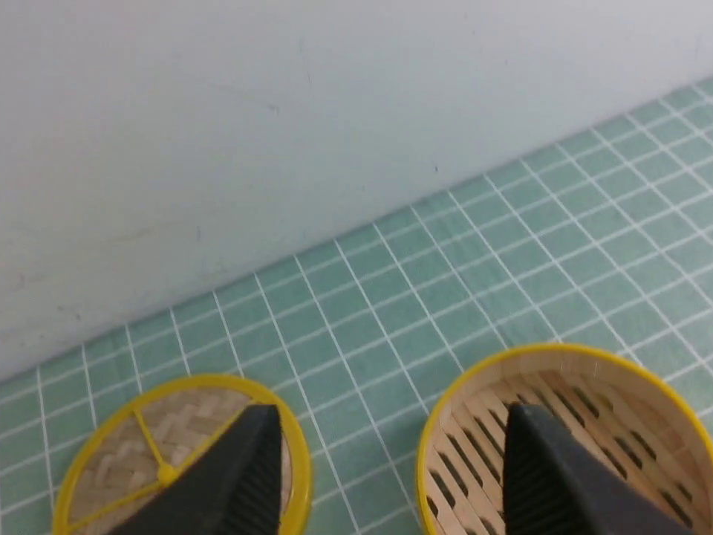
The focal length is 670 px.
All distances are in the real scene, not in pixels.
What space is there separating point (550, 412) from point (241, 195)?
356 millimetres

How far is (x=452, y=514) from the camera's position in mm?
525

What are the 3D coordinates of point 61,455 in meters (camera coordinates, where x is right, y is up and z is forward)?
(-0.280, -0.179, 0.641)

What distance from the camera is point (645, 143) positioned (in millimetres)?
792

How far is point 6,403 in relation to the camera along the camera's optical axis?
0.69m

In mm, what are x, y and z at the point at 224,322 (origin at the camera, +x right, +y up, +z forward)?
(-140, -58, 715)

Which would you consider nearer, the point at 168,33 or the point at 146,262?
the point at 168,33

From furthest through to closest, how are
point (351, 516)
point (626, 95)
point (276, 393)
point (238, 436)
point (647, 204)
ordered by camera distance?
point (626, 95) > point (647, 204) > point (276, 393) > point (351, 516) > point (238, 436)

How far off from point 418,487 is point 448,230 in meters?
0.33

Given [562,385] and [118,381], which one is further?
[118,381]

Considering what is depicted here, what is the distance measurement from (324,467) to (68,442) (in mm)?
254

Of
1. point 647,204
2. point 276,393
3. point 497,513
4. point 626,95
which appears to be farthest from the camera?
point 626,95

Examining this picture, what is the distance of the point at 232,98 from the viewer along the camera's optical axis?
1.929ft

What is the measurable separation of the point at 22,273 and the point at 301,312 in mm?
267

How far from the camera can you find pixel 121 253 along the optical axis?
0.66 m

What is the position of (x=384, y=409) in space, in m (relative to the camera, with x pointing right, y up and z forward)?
(0.026, -0.133, 0.623)

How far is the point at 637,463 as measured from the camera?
0.53 meters

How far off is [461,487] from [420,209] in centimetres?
34.1

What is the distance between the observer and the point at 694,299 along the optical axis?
0.65 m

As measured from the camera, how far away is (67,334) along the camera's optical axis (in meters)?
0.71

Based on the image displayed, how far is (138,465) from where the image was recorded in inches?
22.99

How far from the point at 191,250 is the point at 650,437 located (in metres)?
0.46

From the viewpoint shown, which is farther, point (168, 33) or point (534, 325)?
point (534, 325)
